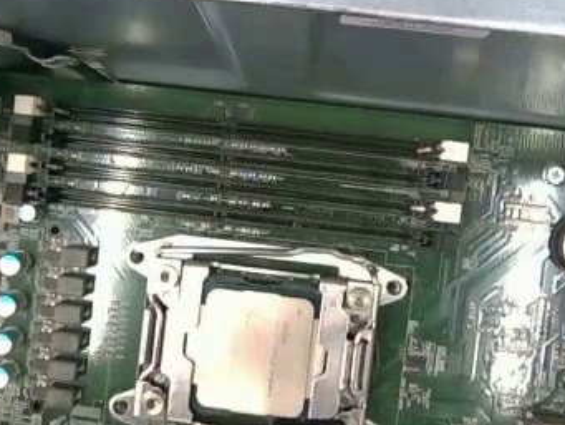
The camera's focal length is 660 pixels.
<question>Depth to the spot at column 219, row 188, please.</question>
<answer>Seen from the camera, the spot at column 219, row 188 lies at a depth of 9.5 inches.</answer>
<question>Q: distance between the spot at column 219, row 188 and the spot at column 164, row 213?</question>
<answer>As the crow flies, the spot at column 219, row 188 to the spot at column 164, row 213 is 0.9 inches.</answer>
<question>What's the distance to the spot at column 489, row 156 from the camera position?</question>
<answer>From where the picture was taken, the spot at column 489, row 156 is about 9.5 inches away.</answer>
<question>Measure the spot at column 237, row 248 to the spot at column 5, row 214, straight line.</question>
<answer>The segment joining the spot at column 237, row 248 and the spot at column 5, row 214 has a length of 3.5 inches.</answer>
<question>Say the depth of the spot at column 164, row 213.</question>
<answer>The camera sees the spot at column 164, row 213 at a depth of 9.5 inches.</answer>
<question>Estimate depth: the spot at column 189, row 155.</question>
<answer>In camera coordinates, the spot at column 189, row 155 has a depth of 9.5 inches.</answer>
<question>I want to know how far the spot at column 237, row 248 is from the camera.</question>
<answer>Along the camera's viewing axis, the spot at column 237, row 248 is 9.4 inches out.</answer>
<question>Distance of the spot at column 189, row 155 relative to the spot at column 434, row 185?</question>
<answer>The 3D distance between the spot at column 434, row 185 and the spot at column 189, row 155 comes to 3.5 inches.</answer>
